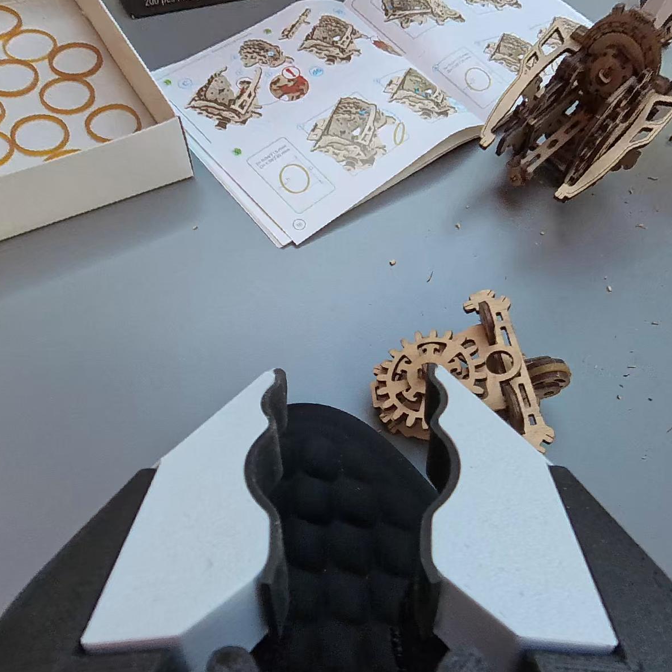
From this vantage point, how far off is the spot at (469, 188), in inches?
about 10.7 inches
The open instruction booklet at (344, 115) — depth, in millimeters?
about 276 millimeters
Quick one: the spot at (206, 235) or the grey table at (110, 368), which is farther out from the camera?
the spot at (206, 235)
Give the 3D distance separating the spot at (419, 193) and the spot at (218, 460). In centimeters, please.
about 21.4 centimeters
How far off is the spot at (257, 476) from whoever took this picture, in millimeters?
about 92 millimeters
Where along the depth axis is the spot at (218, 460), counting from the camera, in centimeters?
about 9.4 centimeters
